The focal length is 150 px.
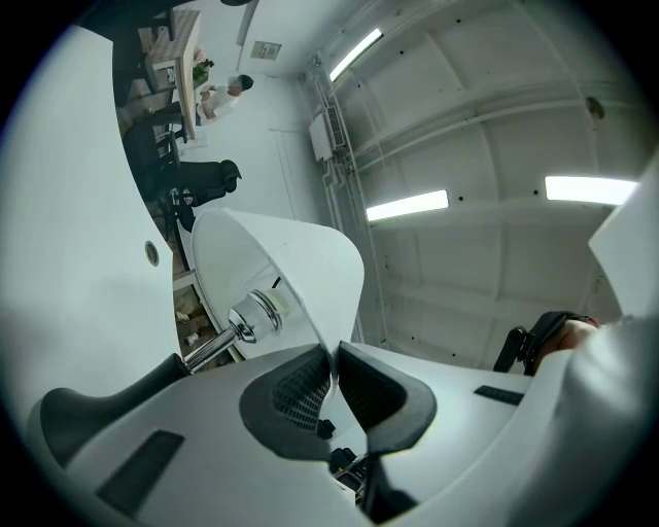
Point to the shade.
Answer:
[299,269]

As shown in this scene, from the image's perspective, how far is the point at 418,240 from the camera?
2727 millimetres

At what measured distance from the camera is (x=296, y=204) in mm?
3028

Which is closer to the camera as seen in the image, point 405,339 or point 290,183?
point 290,183

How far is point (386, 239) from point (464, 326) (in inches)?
94.79

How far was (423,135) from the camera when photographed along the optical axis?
177.5cm

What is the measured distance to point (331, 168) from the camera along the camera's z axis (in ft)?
9.014

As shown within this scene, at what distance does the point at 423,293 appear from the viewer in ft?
9.646

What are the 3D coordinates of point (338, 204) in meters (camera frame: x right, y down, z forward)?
(0.126, -1.253, 3.085)

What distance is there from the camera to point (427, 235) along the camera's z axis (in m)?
2.536

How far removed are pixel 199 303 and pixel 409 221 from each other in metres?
3.914

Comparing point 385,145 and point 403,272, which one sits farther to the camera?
point 403,272

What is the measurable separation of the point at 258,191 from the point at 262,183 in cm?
18.0

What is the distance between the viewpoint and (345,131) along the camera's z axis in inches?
88.09

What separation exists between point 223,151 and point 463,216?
13.723ft

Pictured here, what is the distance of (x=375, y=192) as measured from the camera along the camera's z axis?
9.828 ft

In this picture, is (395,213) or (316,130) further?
(316,130)

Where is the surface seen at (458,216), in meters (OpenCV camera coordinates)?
(1.952, -0.747, 1.959)
